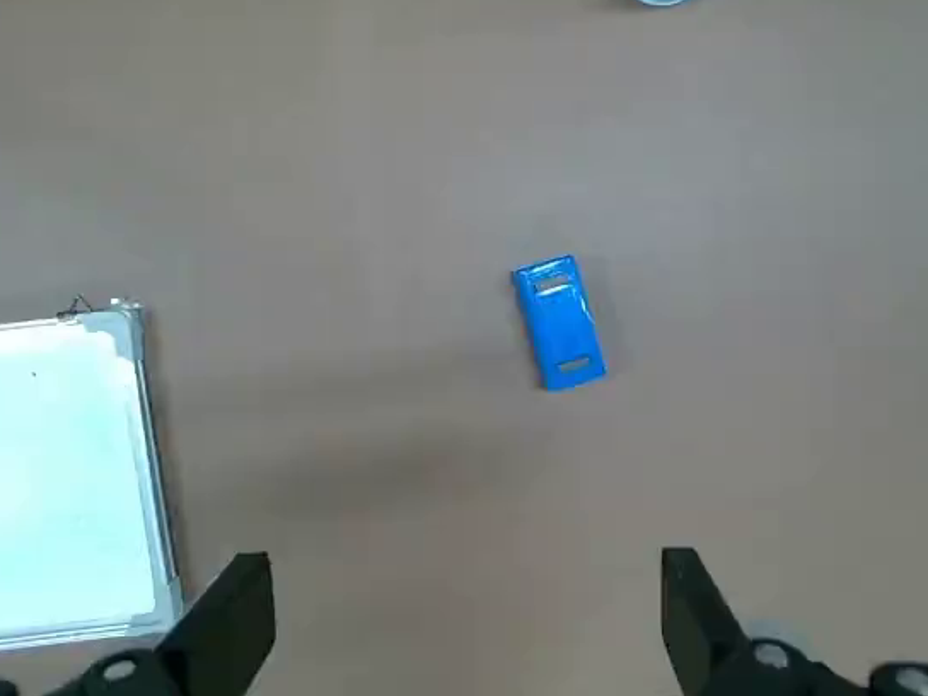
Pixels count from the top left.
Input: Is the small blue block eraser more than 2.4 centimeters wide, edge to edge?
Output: yes
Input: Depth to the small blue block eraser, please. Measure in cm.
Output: 55.7 centimeters
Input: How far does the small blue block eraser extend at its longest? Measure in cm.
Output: 10.8 centimeters
